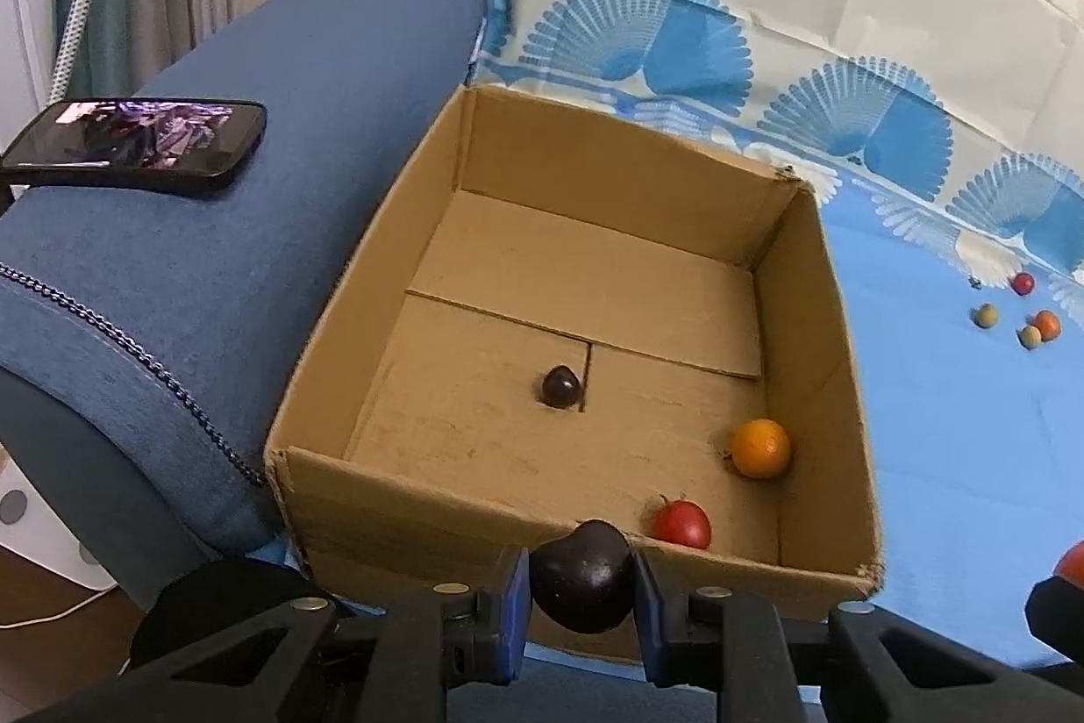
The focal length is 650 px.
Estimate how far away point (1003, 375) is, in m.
0.600
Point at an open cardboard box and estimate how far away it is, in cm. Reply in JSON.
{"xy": [394, 511], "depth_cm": 25.9}
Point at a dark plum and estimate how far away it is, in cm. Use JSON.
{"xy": [582, 576], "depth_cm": 13.4}
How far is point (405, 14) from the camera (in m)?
0.493
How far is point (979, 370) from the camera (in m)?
0.593
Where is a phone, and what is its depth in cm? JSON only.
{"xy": [135, 144], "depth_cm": 26.6}
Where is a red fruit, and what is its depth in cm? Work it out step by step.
Position in the image: (681, 524)
Edge pixels: (653, 515), (711, 529)
Size in pixels = sqrt((711 - 653)^2 + (529 - 515)^2) = 60 px
Actual size ≈ 3.4 cm
Distance from the camera = focal length * actual size / size in pixels = 650 * 3.4 / 60 = 36.8 cm
